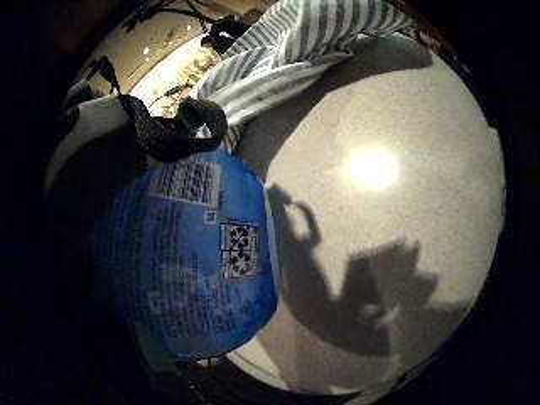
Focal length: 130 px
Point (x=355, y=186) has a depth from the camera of 7 centimeters.
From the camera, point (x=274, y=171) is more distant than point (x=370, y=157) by 5 centimeters.
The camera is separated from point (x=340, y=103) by 8 centimeters.
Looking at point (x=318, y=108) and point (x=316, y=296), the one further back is point (x=318, y=108).
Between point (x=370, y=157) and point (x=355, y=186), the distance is 2 centimeters.
